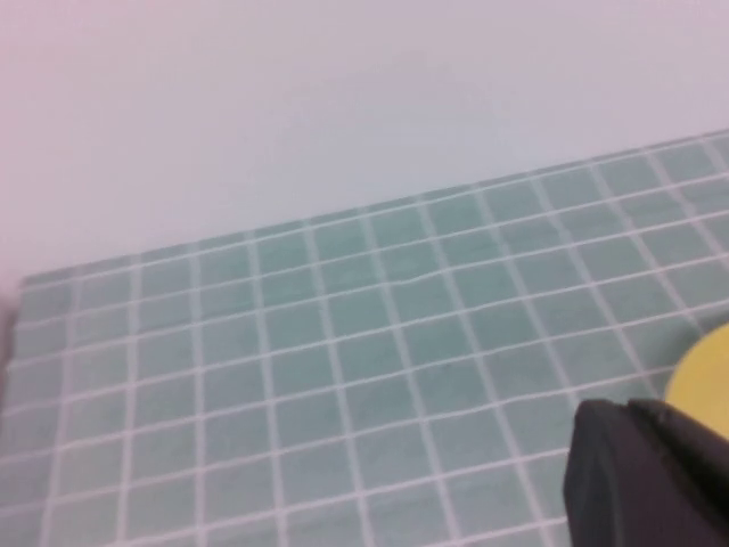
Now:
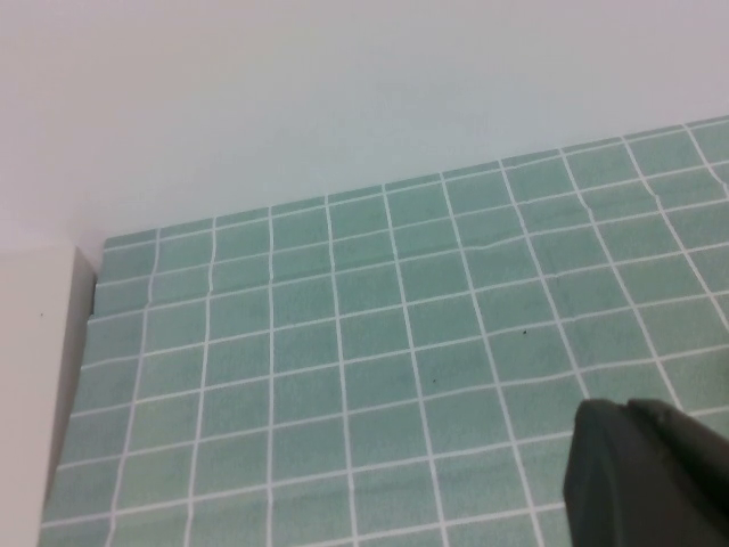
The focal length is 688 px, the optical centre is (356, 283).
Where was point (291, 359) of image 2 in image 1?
[219, 396]
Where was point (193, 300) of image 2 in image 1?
[117, 338]
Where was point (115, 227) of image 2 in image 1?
[33, 265]
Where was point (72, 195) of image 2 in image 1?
out of view
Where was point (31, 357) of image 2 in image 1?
out of view
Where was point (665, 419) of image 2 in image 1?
on the gripper
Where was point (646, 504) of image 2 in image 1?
on the gripper
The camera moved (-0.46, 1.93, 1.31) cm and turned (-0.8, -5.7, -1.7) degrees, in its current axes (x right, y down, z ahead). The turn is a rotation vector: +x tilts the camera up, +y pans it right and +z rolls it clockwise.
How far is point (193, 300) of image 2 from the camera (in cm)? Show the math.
Same point in image 1: (117, 338)
Lens distortion: small
Corrected for the turn = (117, 338) rotated by (0.8, 5.7, 1.7) degrees = (190, 321)
Disparity in y = 321 - 300 = 21 px
Pixels from centre = 321 - 283 = 38 px
Depth = (focal length · move down - pixels from centre · move ahead) / disparity = (688 · 1.93 - 38 · 1.31) / 21 = (1327.84 - 49.78) / 21 = 1278.06 / 21 = 60.9 cm
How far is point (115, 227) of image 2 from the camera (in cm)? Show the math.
Same point in image 1: (33, 265)
Lens distortion: small
Corrected for the turn = (33, 265) rotated by (0.8, 5.7, 1.7) degrees = (114, 248)
Disparity in y = 248 - 227 = 21 px
Pixels from centre = 248 - 283 = -35 px
Depth = (focal length · move down - pixels from centre · move ahead) / disparity = (688 · 1.93 - (-35) · 1.31) / 21 = (1327.84 - (-45.85)) / 21 = 1373.69 / 21 = 65.4 cm
